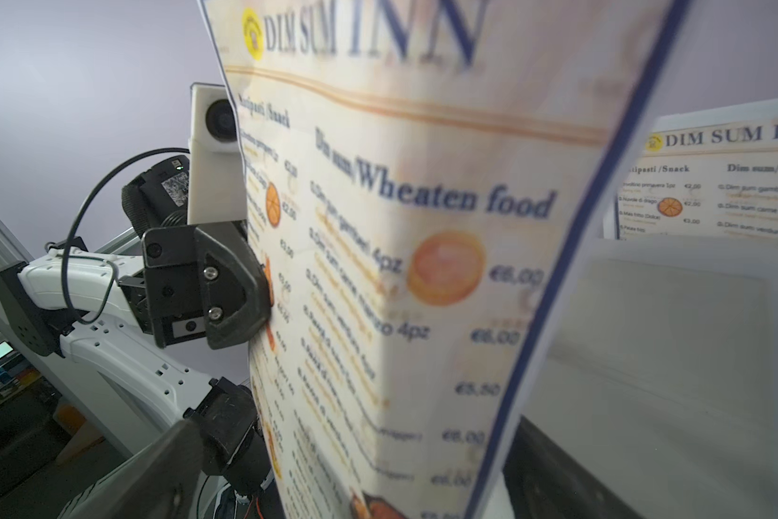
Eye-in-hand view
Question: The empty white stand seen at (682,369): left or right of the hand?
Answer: Right

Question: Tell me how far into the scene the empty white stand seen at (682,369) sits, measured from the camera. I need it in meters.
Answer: 0.146 m

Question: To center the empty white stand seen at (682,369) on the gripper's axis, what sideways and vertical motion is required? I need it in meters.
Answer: 0.154 m to the right / 0.022 m down

